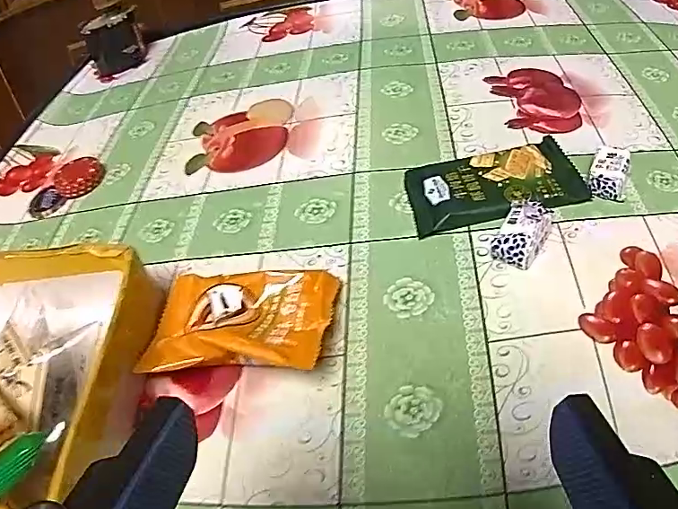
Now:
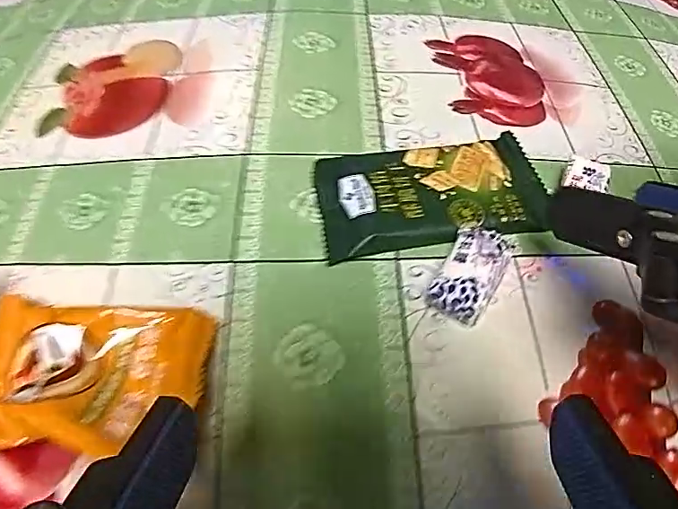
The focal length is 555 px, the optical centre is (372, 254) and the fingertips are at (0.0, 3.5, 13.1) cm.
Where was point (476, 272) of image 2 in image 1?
[524, 229]
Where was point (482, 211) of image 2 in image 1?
[529, 192]
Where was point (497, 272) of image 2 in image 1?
[541, 229]
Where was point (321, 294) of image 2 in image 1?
[415, 258]
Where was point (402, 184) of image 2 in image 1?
[469, 179]
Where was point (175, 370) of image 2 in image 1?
[313, 308]
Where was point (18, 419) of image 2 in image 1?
[200, 343]
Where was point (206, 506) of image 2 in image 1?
[336, 400]
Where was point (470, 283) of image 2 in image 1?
[520, 236]
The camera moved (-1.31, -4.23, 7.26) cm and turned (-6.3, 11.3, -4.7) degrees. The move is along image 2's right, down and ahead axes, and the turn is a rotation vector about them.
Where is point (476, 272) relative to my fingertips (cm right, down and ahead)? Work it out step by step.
In image 1: (524, 229)
Lens distortion: small
Without the rotation = (524, 229) rotated by (6.3, -11.3, 4.7) degrees = (416, 177)
Shift in y = 177 - 272 = -95 px
Pixels from centre = 177 - 254 = -77 px
Depth = (focal length × move down - pixels from centre × move ahead) / shift = (555 × (-4.23) - (-77) × 7.26) / (-95) = (-2347.65 - (-559.02)) / (-95) = -1788.63 / (-95) = 18.8 cm
Right of the camera = (x - centre x) × depth / focal length = (476 - 372) × 18.8 / 555 = 3.5 cm
Down from the camera = (y - centre y) × depth / focal length = (272 - 254) × 18.8 / 555 = 0.6 cm
Offset = (right, down, depth) - fingertips = (3.5, 0.6, 18.8) - (0.0, 3.5, 13.1) = (3.5, -2.9, 5.7) cm
Would closing now pinch that exact spot? no
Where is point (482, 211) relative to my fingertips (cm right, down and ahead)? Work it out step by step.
In image 1: (529, 192)
Lens distortion: small
Without the rotation = (529, 192) rotated by (6.3, -11.3, 4.7) degrees = (424, 141)
Shift in y = 141 - 211 = -70 px
Pixels from centre = 141 - 254 = -113 px
Depth = (focal length × move down - pixels from centre × move ahead) / shift = (555 × (-4.23) - (-113) × 7.26) / (-70) = (-2347.65 - (-820.38)) / (-70) = -1527.27 / (-70) = 21.8 cm
Right of the camera = (x - centre x) × depth / focal length = (482 - 372) × 21.8 / 555 = 4.3 cm
Down from the camera = (y - centre y) × depth / focal length = (211 - 254) × 21.8 / 555 = -1.7 cm
Offset = (right, down, depth) - fingertips = (4.3, -1.7, 21.8) - (0.0, 3.5, 13.1) = (4.3, -5.2, 8.7) cm
Would closing now pinch that exact spot? no
